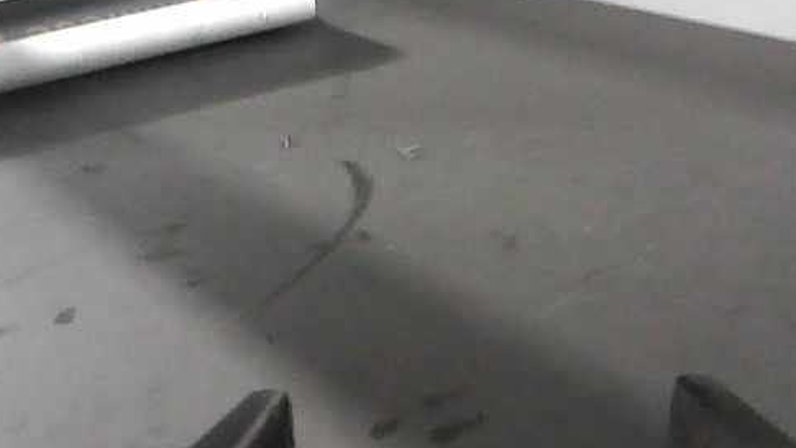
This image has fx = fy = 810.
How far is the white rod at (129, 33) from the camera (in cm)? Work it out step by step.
True span: about 3.6 cm
Edge pixels: (125, 15), (135, 60)
Span in the image = sqrt((135 - 125)^2 + (60 - 15)^2) = 46 px
Distance from the camera = focal length * true span / span in the image = 810 * 3.6 / 46 = 63.4 cm
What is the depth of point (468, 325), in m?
0.368
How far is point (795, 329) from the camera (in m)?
0.365
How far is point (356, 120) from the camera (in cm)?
57.7
